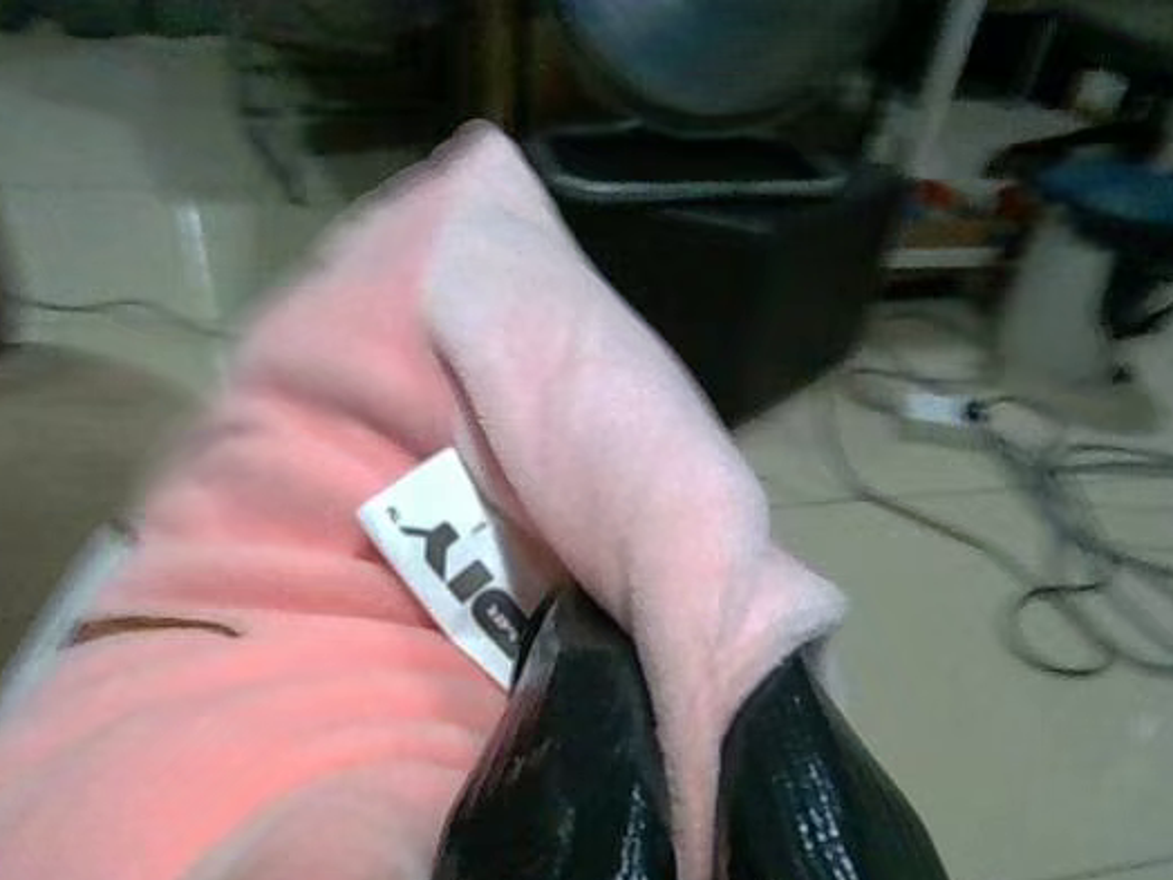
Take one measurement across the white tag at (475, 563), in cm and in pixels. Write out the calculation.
Actual size ≈ 1.4 cm
Endpoints: (423, 606), (515, 532)
Size in pixels = √((515 − 423)² + (606 − 532)²) = 118 px
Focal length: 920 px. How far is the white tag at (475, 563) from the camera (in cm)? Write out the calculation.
Depth = focal length × actual size / size in pixels = 920 × 1.4 / 118 = 10.9 cm
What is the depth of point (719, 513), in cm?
7.8
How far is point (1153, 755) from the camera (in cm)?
99.3
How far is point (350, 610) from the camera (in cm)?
11.5
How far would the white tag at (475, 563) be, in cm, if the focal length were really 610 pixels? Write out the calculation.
Depth = focal length × actual size / size in pixels = 610 × 1.4 / 118 = 7.2 cm
